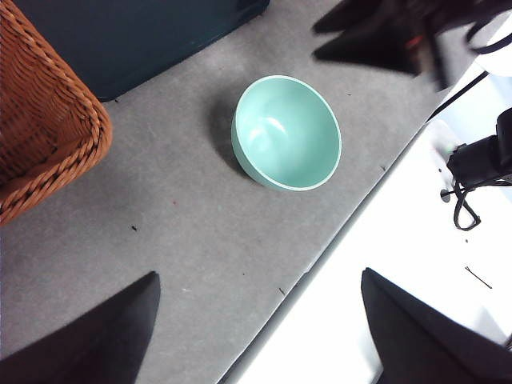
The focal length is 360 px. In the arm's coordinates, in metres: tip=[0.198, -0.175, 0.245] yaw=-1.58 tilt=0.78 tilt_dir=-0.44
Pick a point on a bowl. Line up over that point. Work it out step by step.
Bowl: at (286, 132)
Where the gripper would land: (166, 304)
Error right in the image: about 0.118 m
Error up in the image: about 0.189 m
Image right, in the arm's axes = (cos(yaw), sin(yaw)) = (cos(-1.58), sin(-1.58)) = (-0.009, -1.000)
Image up, in the arm's axes = (-sin(yaw), cos(yaw)) = (1.000, -0.009)
Move = error right * image right + error up * image up = 0.118 * (-0.009, -1.000) + 0.189 * (1.000, -0.009) = (0.188, -0.120) m
New position = tip + move = (0.198, -0.175) + (0.188, -0.120) = (0.386, -0.295) m
Distance to move = sqrt(0.188^2 + (-0.120)^2) = 0.223 m
Lined up before moving (within 0.02 m)? 0.223 >= 0.02, so no
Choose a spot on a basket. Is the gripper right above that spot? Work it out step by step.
Basket: at (39, 121)
Where the gripper would land: (166, 304)
Error right in the image: about -0.117 m
Error up in the image: about 0.144 m
Image right, in the arm's axes = (cos(yaw), sin(yaw)) = (cos(-1.58), sin(-1.58)) = (-0.009, -1.000)
Image up, in the arm's axes = (-sin(yaw), cos(yaw)) = (1.000, -0.009)
Move = error right * image right + error up * image up = -0.117 * (-0.009, -1.000) + 0.144 * (1.000, -0.009) = (0.145, 0.116) m
New position = tip + move = (0.198, -0.175) + (0.145, 0.116) = (0.343, -0.059) m
Distance to move = sqrt(0.145^2 + 0.116^2) = 0.186 m
Lined up (within 0.02 m)? 0.186 >= 0.02, so no
